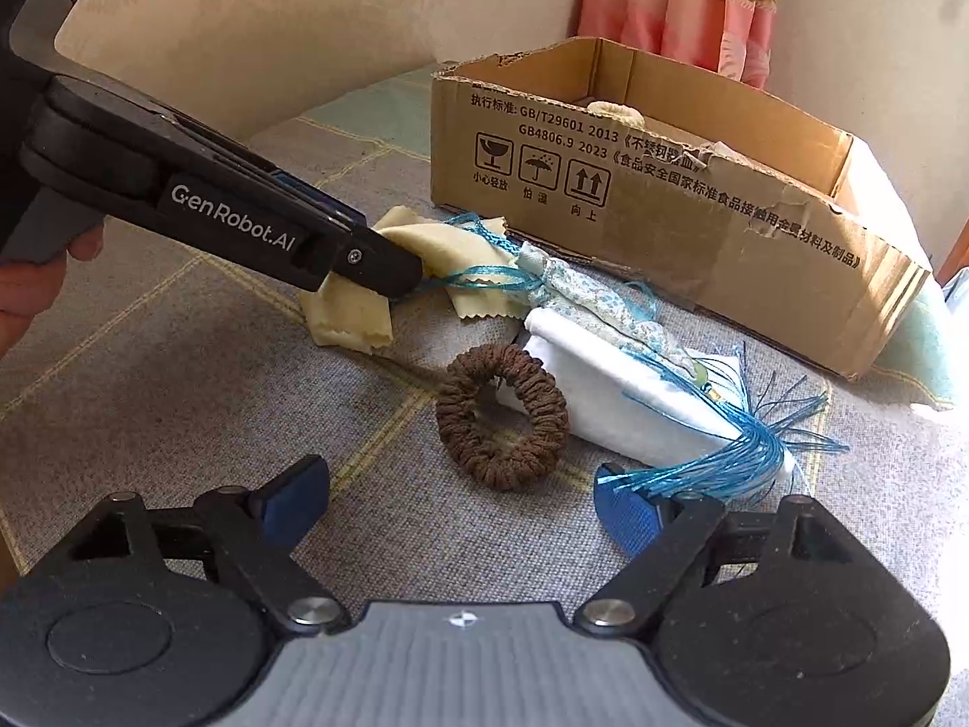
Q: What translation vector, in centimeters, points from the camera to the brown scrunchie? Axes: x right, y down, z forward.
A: (1.2, 3.7, 15.4)
